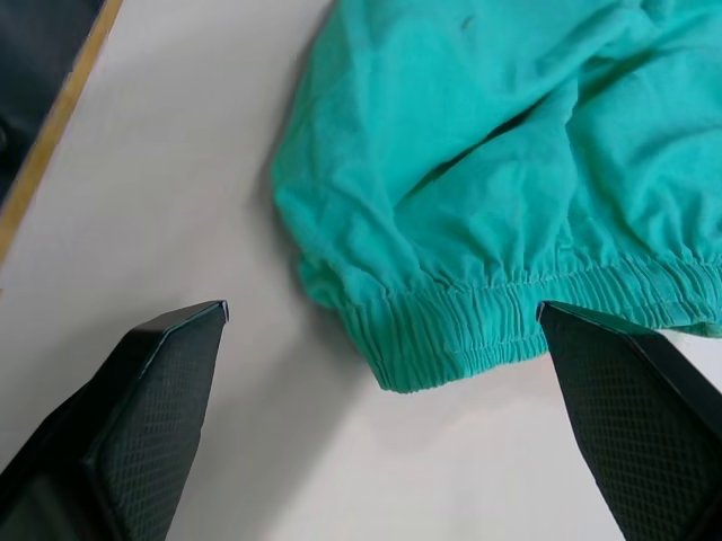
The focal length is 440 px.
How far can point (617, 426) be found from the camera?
0.073 meters

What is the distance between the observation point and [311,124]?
0.413ft

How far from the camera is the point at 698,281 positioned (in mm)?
148

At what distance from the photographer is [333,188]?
0.119 m

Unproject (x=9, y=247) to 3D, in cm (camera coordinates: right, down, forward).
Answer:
(-8.9, -0.5, 11.0)

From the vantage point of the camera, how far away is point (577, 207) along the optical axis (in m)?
0.156

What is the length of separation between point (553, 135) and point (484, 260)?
5.9 centimetres

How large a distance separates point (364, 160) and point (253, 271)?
0.048m

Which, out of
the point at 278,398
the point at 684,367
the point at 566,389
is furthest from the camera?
the point at 278,398

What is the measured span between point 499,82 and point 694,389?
125 mm

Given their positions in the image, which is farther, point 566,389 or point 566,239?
point 566,239

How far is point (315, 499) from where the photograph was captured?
4.96 inches

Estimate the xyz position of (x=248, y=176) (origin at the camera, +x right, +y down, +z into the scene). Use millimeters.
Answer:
(-37, -30, 144)

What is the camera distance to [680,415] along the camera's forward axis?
0.060m

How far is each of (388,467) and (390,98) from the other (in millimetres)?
114

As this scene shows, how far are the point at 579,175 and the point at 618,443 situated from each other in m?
0.117

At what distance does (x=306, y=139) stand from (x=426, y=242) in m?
0.046

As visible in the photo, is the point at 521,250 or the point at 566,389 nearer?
the point at 566,389

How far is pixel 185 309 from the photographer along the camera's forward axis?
95 millimetres

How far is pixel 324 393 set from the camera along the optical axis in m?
0.134

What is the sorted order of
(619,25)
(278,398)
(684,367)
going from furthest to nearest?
(619,25), (278,398), (684,367)

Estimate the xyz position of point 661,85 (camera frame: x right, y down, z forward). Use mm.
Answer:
(129, -78, 184)

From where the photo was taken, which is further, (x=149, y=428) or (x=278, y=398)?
(x=278, y=398)
